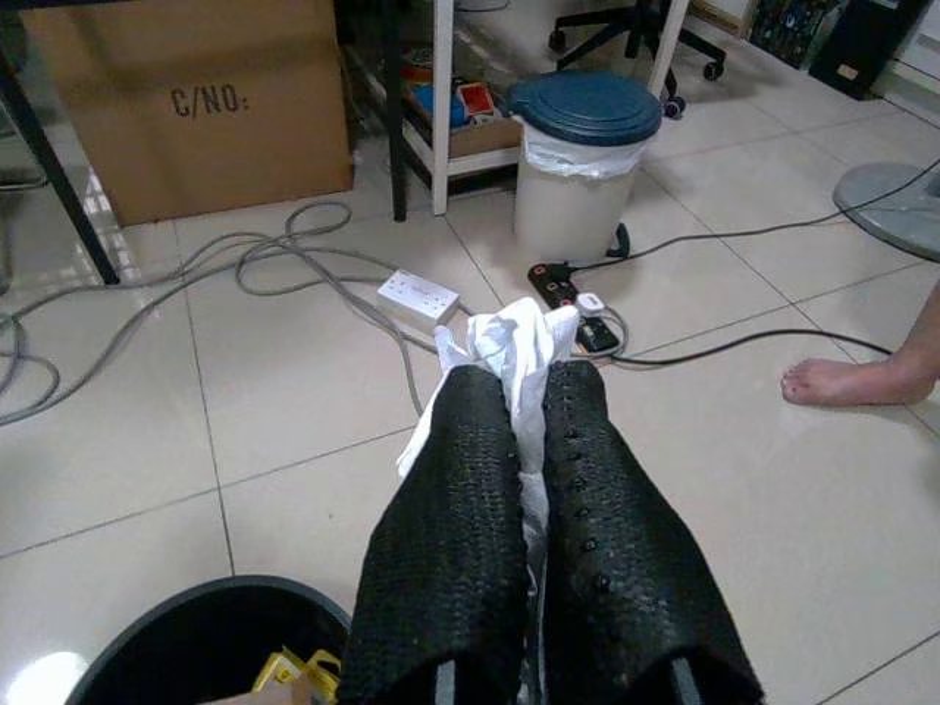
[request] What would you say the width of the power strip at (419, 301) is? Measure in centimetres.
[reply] Approx. 9.0 cm
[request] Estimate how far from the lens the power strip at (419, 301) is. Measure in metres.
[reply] Approx. 1.088 m
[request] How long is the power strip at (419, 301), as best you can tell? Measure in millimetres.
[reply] Approx. 141 mm
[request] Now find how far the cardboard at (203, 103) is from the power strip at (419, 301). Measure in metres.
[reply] Approx. 0.557 m
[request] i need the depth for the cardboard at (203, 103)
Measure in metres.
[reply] Approx. 1.113 m
